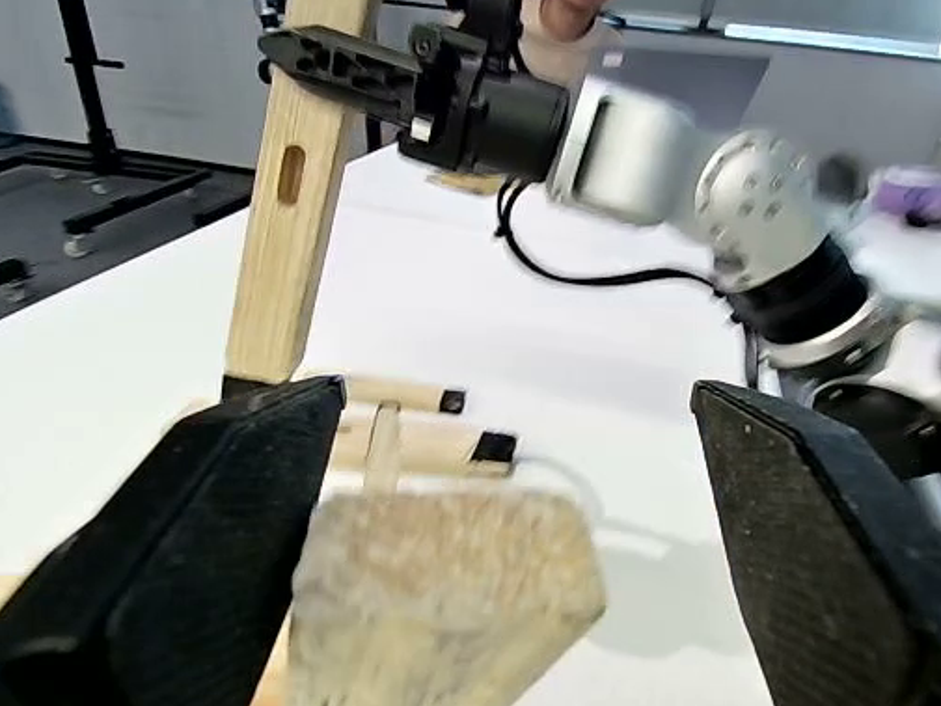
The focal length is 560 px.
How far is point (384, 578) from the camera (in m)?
0.074
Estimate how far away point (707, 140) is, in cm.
25.1
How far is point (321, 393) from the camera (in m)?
0.090
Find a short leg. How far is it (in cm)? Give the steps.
Pixel: (438, 604)
Opposite edges: (293, 620), (595, 620)
Size in pixels = 595 - 293 = 302 px
True size ≈ 3.9 cm
Depth = focal length × true size / size in pixels = 560 × 3.9 / 302 = 7.2 cm
